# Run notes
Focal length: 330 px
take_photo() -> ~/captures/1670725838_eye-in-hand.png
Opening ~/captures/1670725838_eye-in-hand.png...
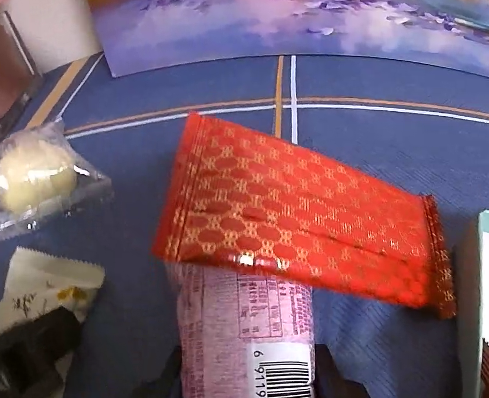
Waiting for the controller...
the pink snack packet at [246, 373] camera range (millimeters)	84
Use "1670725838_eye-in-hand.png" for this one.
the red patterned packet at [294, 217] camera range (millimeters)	104
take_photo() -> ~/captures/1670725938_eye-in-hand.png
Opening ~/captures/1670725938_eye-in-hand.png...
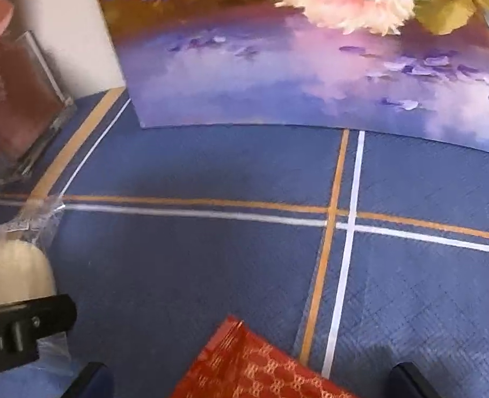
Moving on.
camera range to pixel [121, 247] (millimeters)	170
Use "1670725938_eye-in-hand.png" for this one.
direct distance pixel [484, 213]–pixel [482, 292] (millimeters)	45
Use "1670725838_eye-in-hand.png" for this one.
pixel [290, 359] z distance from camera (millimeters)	87
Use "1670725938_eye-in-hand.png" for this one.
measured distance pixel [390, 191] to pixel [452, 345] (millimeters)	80
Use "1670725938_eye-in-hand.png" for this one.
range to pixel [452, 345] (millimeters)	100
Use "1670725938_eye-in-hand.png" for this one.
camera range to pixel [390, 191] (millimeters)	154
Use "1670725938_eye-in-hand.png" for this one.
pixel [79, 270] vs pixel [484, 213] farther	pixel [79, 270]
